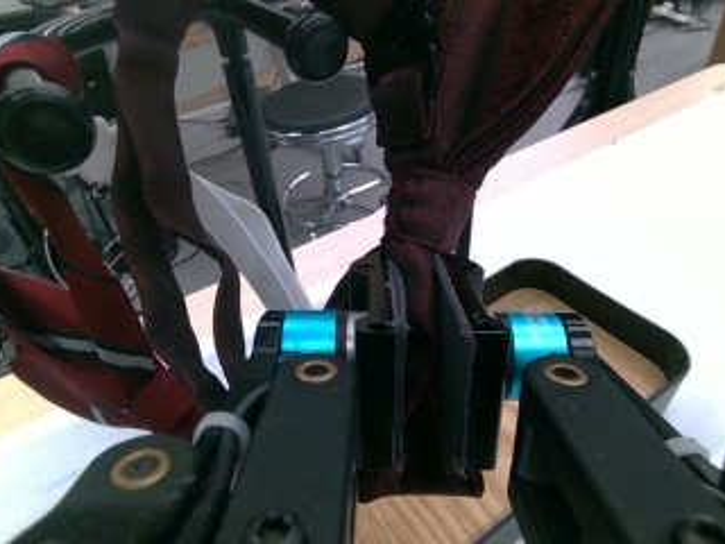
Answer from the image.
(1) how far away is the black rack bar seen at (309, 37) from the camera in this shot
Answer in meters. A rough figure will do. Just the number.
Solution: 0.09
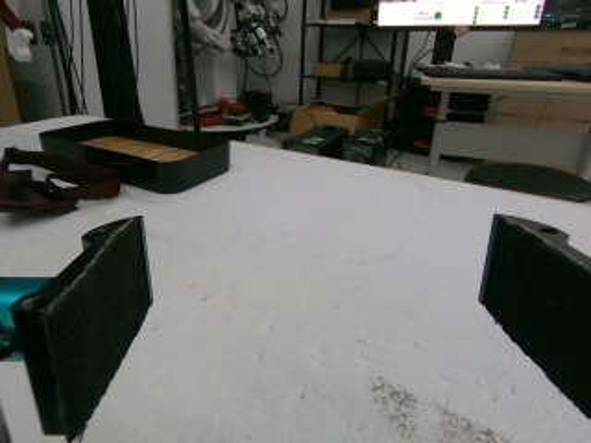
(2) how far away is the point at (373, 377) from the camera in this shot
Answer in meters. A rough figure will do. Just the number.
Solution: 0.17
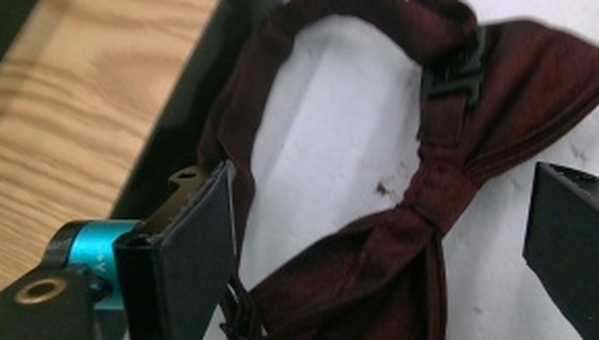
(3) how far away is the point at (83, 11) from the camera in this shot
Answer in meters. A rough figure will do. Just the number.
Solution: 0.18
